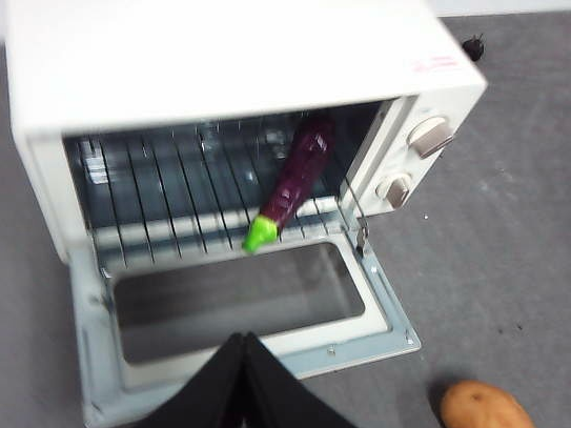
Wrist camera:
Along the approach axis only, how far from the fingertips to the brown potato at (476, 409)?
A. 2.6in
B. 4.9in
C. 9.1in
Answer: C.
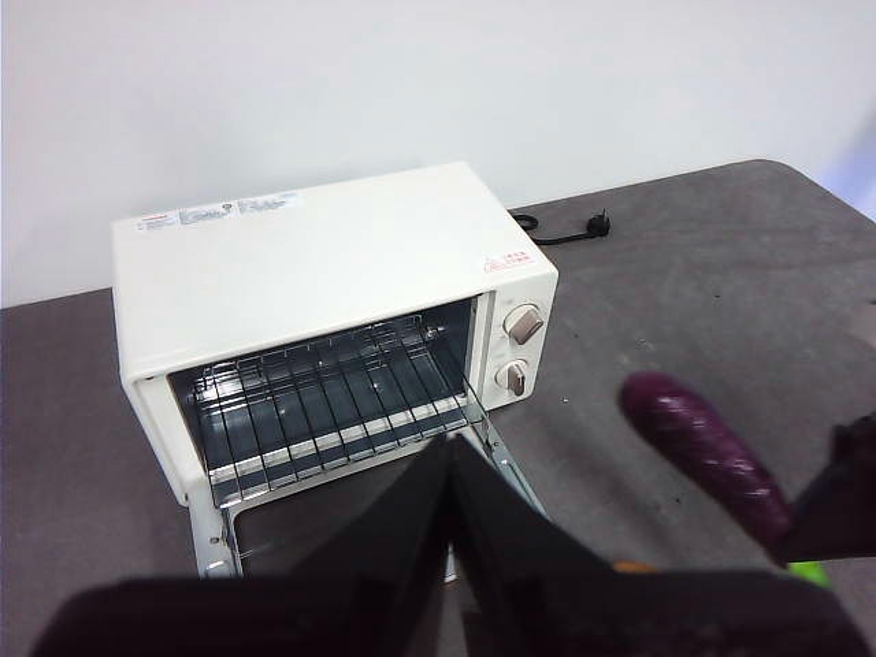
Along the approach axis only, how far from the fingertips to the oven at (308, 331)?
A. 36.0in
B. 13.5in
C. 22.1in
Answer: B.
